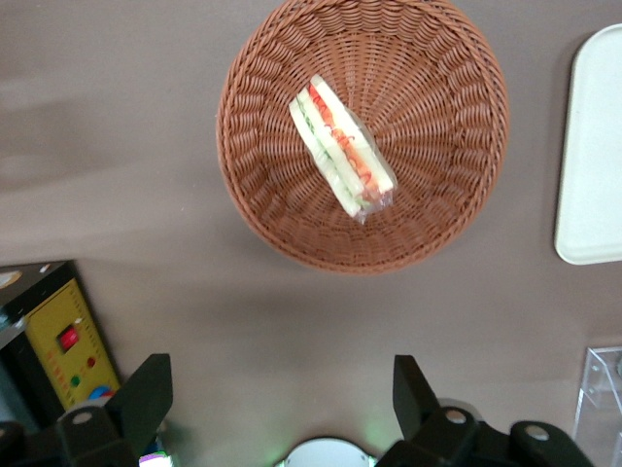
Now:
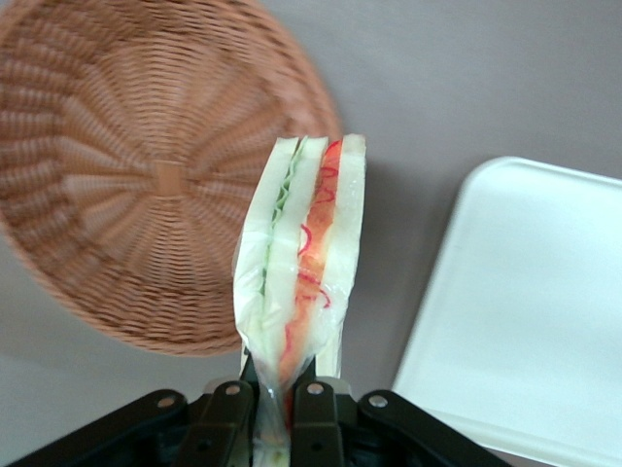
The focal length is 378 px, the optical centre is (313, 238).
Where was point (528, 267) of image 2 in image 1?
out of view
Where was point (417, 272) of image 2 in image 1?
[550, 143]
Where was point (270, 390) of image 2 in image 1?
moved
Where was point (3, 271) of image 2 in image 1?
[227, 270]
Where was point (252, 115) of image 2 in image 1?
[404, 71]
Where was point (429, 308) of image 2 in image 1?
[566, 167]
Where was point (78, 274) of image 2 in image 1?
[304, 240]
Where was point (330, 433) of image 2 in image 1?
on the gripper
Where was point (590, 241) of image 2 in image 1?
out of view
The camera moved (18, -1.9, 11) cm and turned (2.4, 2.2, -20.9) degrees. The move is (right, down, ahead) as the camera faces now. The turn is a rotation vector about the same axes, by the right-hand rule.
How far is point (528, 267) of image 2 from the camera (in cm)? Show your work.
Match in image 1: out of view, so can't triangulate
Depth ≈ 30.8 cm
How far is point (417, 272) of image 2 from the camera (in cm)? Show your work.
Match in image 1: (550, 143)
Lens distortion: small
Corrected for the turn = (550, 143) rotated by (-2.4, -2.2, 20.9) degrees = (544, 247)
Disparity in x = 544 − 417 = 127 px
Pixels from centre = 544 − 313 = 231 px
Depth = (focal length × move right − pixels from centre × move ahead) / disparity = (378 × 18 − 231 × 11) / 127 = (6804 − 2541) / 127 = 4263 / 127 = 33.6 cm
